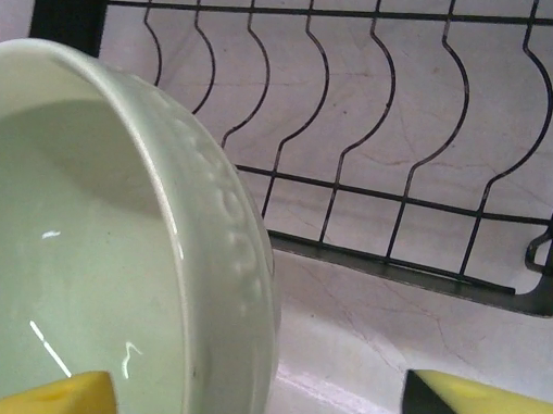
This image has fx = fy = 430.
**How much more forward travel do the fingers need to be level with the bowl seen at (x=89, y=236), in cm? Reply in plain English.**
The gripper's remaining advance to be level with the bowl seen at (x=89, y=236) is 7.5 centimetres.

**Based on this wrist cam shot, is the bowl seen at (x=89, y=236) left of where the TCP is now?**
yes

